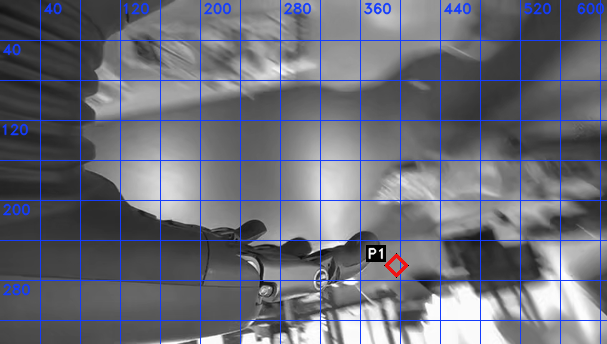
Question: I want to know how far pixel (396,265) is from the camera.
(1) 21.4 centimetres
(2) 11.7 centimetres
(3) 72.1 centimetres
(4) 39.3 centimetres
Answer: 3

